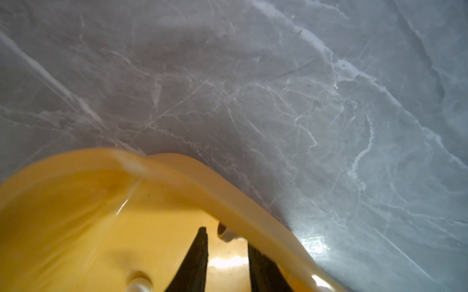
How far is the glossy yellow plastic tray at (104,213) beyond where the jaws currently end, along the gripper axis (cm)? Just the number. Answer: 1.7
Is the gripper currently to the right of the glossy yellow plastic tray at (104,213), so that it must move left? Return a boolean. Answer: true
